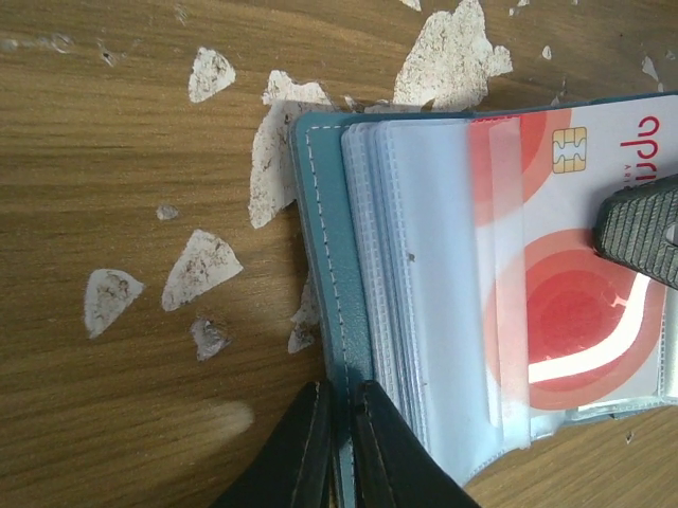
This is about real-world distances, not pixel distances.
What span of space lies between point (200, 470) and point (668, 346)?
0.131 m

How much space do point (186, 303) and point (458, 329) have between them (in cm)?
6.2

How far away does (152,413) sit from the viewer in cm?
8.0

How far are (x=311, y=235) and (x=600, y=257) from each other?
3.18 inches

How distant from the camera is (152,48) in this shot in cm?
7.6

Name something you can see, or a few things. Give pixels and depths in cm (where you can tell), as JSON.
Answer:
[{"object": "card holder", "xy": [319, 212], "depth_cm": 8.7}, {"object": "clear sleeve", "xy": [445, 265]}, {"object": "tabletop", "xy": [95, 423], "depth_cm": 7.5}]

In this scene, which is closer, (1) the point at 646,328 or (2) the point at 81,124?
(2) the point at 81,124

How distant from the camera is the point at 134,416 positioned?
78mm

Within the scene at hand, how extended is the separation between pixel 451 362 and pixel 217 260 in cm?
5.9

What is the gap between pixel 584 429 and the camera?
15.7 cm

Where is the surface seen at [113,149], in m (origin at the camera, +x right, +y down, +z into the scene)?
(-0.040, -0.020, 0.074)

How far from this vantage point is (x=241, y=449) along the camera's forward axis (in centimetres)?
8.9

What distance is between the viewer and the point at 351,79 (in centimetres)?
9.8

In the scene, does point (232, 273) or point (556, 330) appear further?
point (556, 330)

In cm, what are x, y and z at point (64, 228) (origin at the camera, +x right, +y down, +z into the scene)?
(-4.7, -0.5, 7.1)

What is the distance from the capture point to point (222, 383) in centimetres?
8.7

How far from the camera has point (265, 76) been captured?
0.088 meters

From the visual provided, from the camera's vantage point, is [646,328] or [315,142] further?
[646,328]
